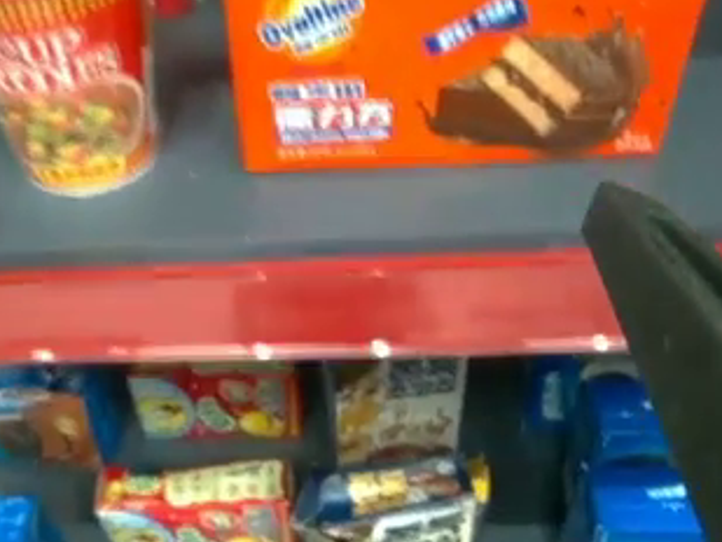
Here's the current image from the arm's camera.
Along the optical axis, the spot at pixel <358, 431> lies beyond the spot at pixel <386, 262> by 349 millimetres.
Between the spot at pixel <456, 272> and the spot at pixel <325, 445>, the one that comes first in depth is the spot at pixel <456, 272>.
Seen from the camera, the spot at pixel <337, 302> lies further off than the spot at pixel <690, 344> by about 203 millimetres.
